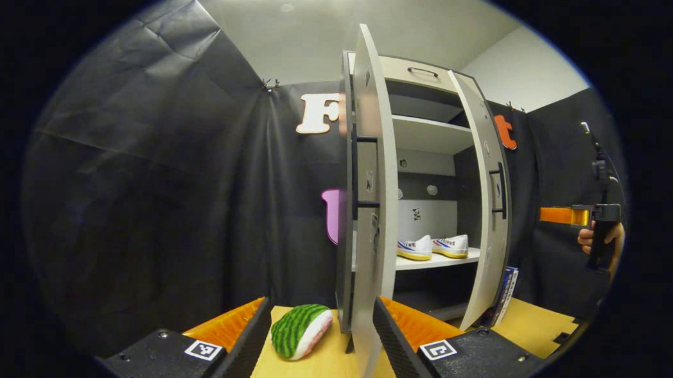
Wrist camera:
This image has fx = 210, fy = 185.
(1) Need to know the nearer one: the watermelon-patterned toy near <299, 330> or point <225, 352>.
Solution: Point <225, 352>.
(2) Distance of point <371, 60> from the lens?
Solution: 0.263 meters.
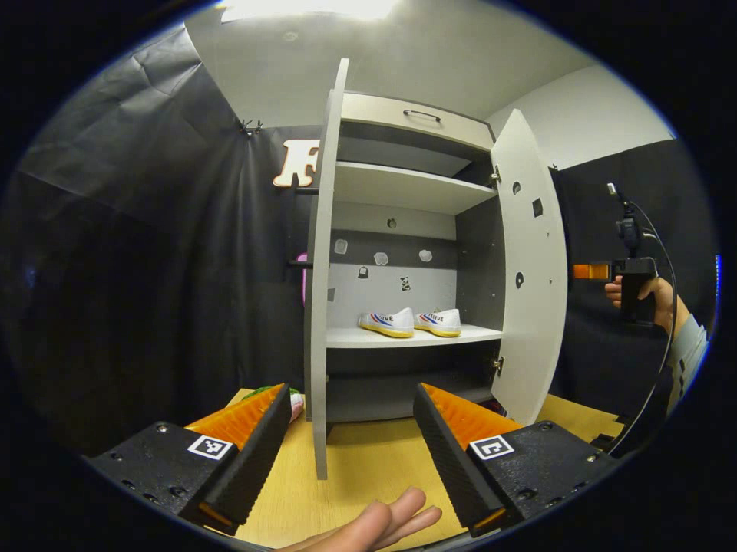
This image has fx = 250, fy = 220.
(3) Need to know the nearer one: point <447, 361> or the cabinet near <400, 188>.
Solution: The cabinet near <400, 188>.
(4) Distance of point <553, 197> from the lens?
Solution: 0.406 meters.
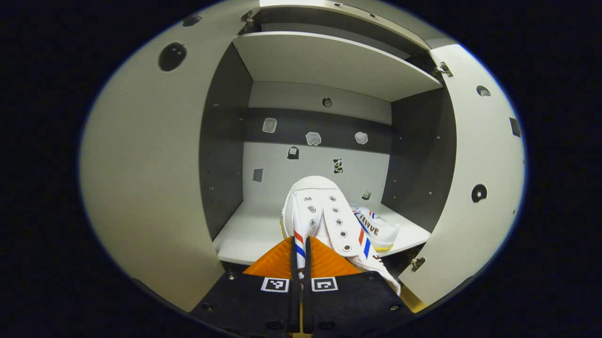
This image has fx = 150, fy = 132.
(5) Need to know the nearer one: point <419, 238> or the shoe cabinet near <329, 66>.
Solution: Point <419, 238>.
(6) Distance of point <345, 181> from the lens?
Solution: 0.472 meters.
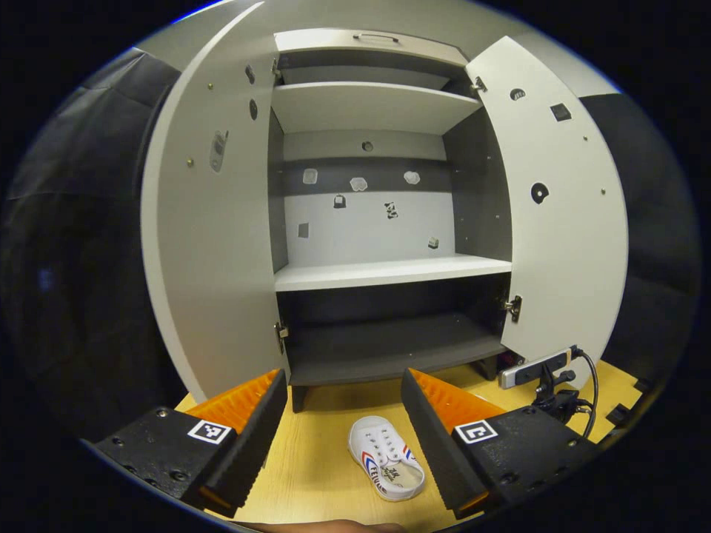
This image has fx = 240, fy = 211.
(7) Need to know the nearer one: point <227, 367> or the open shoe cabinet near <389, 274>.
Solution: Point <227, 367>.
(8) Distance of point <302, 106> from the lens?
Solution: 0.429 meters.
